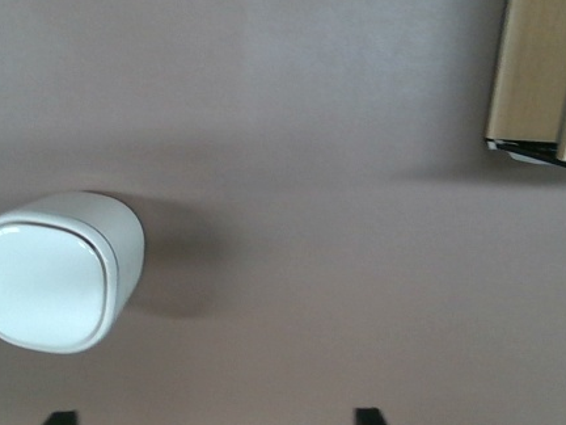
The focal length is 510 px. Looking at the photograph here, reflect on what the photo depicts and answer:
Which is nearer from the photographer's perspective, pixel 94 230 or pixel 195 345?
pixel 94 230

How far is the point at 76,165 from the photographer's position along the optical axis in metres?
0.54

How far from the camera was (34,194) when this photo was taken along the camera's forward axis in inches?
21.66

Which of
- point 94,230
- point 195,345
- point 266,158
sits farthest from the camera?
point 195,345

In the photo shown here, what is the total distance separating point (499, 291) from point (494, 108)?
20.5 centimetres

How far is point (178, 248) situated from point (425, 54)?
1.082 feet

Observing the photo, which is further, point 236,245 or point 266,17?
point 236,245

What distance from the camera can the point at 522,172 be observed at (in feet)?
1.79

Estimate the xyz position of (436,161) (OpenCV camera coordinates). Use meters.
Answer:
(0.161, -0.053, 0.544)

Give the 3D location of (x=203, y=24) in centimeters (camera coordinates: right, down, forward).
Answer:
(-8.0, -18.9, 51.1)

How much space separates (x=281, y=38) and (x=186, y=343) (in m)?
0.36

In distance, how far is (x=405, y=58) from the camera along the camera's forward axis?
20.45 inches

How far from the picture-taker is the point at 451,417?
617 millimetres

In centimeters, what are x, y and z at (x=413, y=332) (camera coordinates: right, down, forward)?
(15.1, 14.0, 59.0)

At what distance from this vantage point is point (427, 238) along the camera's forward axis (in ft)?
1.85

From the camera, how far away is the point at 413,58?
1.705 ft

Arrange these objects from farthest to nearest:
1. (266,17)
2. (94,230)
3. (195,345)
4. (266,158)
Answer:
1. (195,345)
2. (266,158)
3. (266,17)
4. (94,230)

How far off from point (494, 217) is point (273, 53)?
293 mm

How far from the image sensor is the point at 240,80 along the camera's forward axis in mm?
524

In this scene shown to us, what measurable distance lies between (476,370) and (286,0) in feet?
1.53

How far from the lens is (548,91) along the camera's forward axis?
476 mm

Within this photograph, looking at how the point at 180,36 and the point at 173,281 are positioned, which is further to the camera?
the point at 173,281

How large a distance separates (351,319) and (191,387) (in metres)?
0.21
